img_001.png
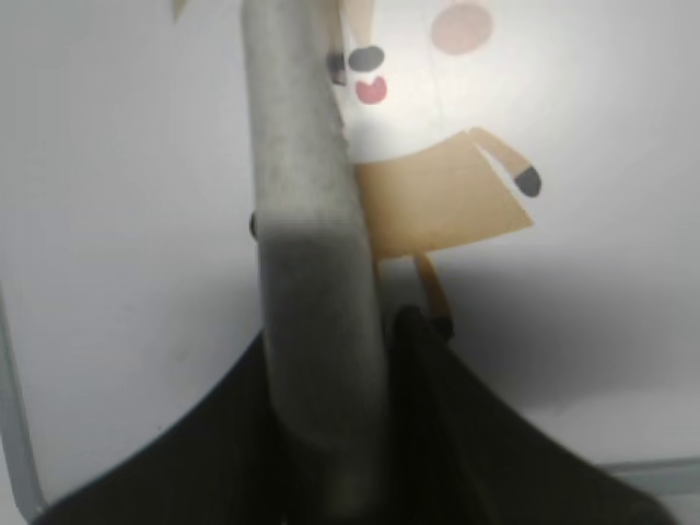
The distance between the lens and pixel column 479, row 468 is 6.3cm.
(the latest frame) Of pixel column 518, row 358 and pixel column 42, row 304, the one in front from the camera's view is pixel column 518, row 358.
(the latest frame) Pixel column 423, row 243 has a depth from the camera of 12.4cm.
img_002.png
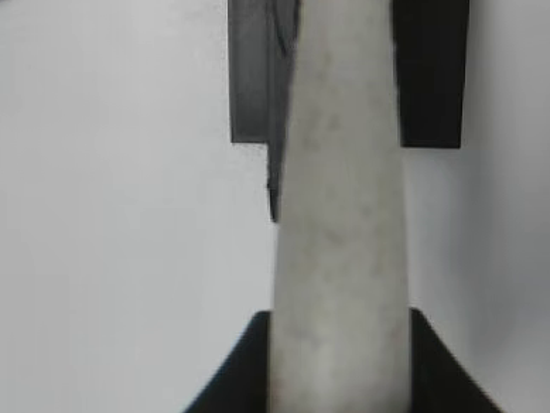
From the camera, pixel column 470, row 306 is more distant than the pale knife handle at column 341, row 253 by 15.1cm.
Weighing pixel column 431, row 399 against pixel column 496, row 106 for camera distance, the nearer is pixel column 431, row 399.
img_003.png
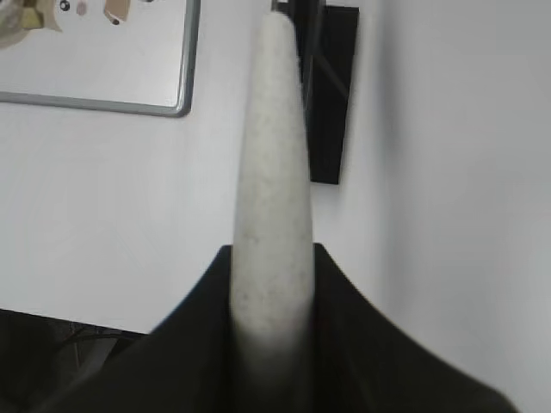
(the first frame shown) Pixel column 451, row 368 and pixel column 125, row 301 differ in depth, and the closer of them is pixel column 451, row 368.
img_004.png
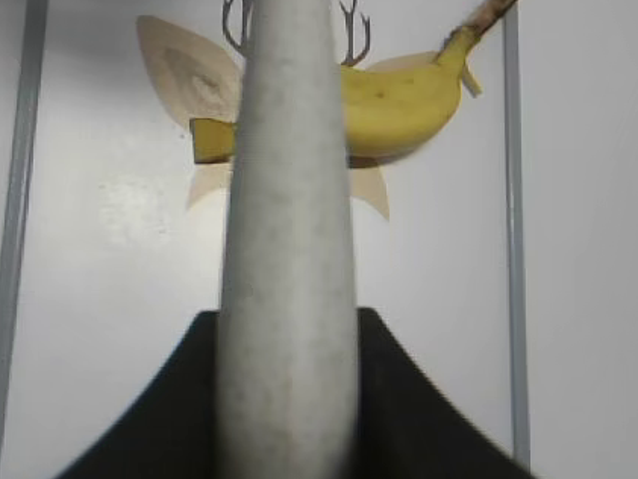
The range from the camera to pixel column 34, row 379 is 28.5cm.
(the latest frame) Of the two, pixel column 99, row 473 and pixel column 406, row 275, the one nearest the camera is pixel column 99, row 473.
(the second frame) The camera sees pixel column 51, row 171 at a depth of 25.4cm.
